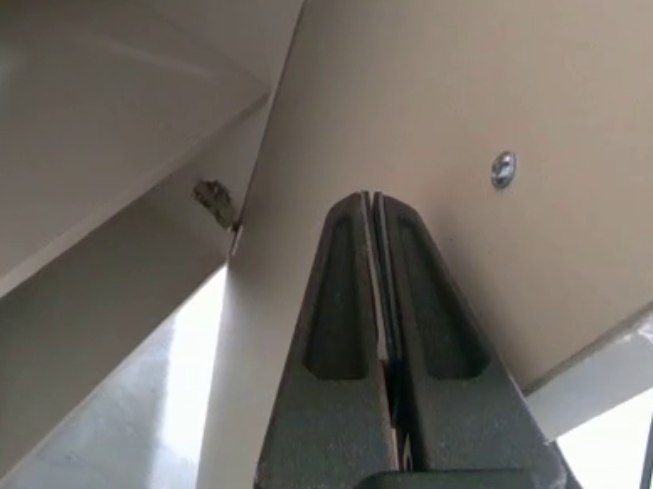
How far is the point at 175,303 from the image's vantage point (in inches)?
25.81

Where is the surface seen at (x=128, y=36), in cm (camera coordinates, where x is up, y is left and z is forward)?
(18.3, 17.3, 48.1)

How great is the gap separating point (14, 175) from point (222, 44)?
0.224 meters

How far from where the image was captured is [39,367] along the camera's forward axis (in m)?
0.564

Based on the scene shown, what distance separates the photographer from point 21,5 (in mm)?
456

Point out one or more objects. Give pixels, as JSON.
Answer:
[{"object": "screw", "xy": [504, 170]}]

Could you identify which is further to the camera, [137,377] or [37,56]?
[137,377]

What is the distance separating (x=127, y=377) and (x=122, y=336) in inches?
5.60

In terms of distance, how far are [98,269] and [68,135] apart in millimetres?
275

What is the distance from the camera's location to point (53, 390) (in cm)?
55.7

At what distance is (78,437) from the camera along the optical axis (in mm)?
666

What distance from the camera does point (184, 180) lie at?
2.131 ft

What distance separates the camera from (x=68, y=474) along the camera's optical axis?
640mm

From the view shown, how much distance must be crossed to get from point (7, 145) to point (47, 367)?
27.9 centimetres

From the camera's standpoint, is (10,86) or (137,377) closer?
(10,86)

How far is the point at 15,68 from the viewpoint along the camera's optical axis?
16.49 inches

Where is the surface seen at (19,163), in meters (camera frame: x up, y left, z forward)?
(0.055, 0.210, 0.376)
